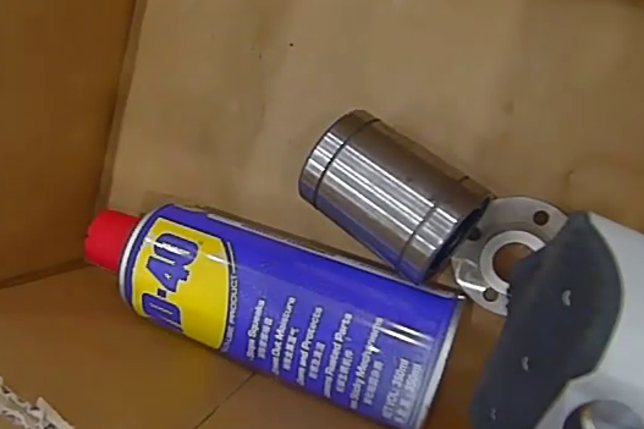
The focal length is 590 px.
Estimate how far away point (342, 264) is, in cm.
26.6
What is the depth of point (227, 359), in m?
0.292
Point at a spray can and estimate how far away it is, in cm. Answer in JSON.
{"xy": [353, 335], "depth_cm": 24.5}
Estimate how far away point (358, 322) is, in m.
0.245
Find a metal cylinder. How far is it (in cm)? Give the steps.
Pixel: (375, 182)
Edge pixels: (321, 138), (457, 243)
Apparent size = sqrt((457 - 321)^2 + (243 - 138)^2) = 172 px
Actual size: about 7.0 cm
Distance from the camera = focal length * actual size / apparent size = 590 * 7.0 / 172 = 24.0 cm
